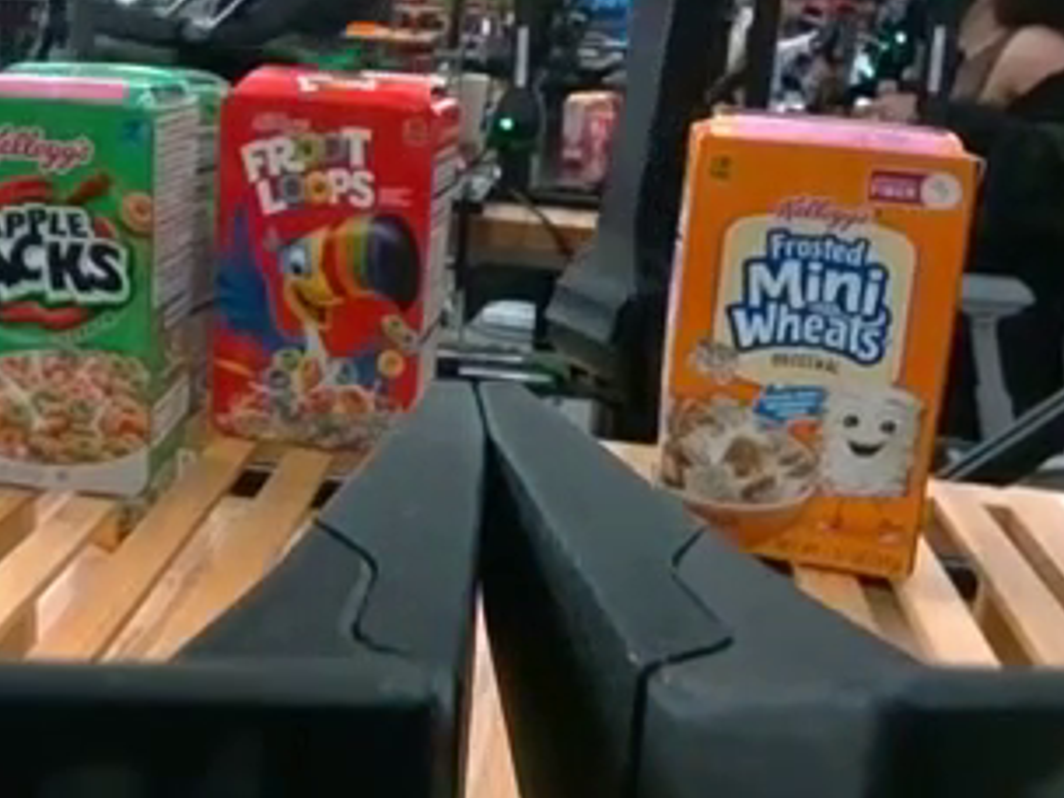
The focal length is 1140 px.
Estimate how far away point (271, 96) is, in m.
0.374
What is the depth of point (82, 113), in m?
0.324
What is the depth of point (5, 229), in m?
0.333
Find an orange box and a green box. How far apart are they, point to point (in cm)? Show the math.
Orange box: at (831, 201), depth ≈ 30.3 cm
Green box: at (61, 215), depth ≈ 33.1 cm
Gap across the image ≈ 21.4 cm
Depth gap = 33.1 - 30.3 = 2.8 cm
Distance = sqrt(gap across the image^2 + depth gap^2) = sqrt(21.4^2 + 2.8^2) = 21.6 cm
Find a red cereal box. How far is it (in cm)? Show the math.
Position in the image: (341, 141)
Edges: (318, 445), (345, 75)
Span in the image = sqrt((345 - 318)^2 + (445 - 75)^2) = 371 px
Real span ≈ 12.6 cm
Distance = focal length * real span / span in the image = 1140 * 12.6 / 371 = 38.7 cm
